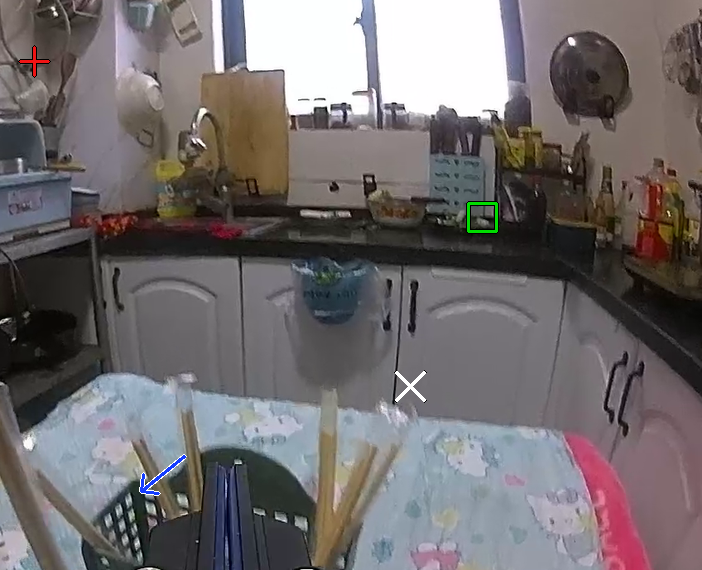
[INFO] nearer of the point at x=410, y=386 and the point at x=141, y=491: the point at x=141, y=491
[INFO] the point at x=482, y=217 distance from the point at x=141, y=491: 1.49 meters
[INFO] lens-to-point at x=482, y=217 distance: 1.64 meters
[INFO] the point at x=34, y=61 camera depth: 1.37 meters
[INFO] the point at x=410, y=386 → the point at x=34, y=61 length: 1.58 meters
